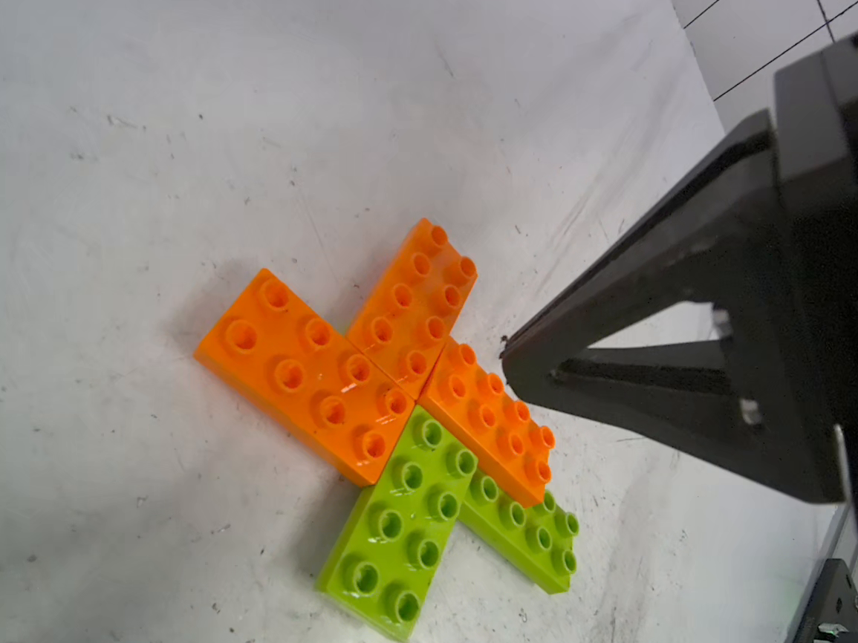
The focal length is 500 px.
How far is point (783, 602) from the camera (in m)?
0.336
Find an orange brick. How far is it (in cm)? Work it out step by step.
Location: (270, 348)
Endpoints: (228, 311), (392, 448)
Size in pixels = √((392 - 228)² + (448 - 311)²) = 214 px
Actual size ≈ 6.0 cm
Distance = focal length × actual size / size in pixels = 500 × 6.0 / 214 = 14.0 cm
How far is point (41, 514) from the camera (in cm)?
11.9
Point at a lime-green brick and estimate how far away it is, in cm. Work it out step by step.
Location: (383, 561)
Endpoints: (359, 616), (450, 434)
Size in pixels = √((450 - 359)² + (616 - 434)²) = 203 px
Actual size ≈ 6.1 cm
Distance = focal length × actual size / size in pixels = 500 × 6.1 / 203 = 15.0 cm
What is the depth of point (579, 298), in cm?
12.1
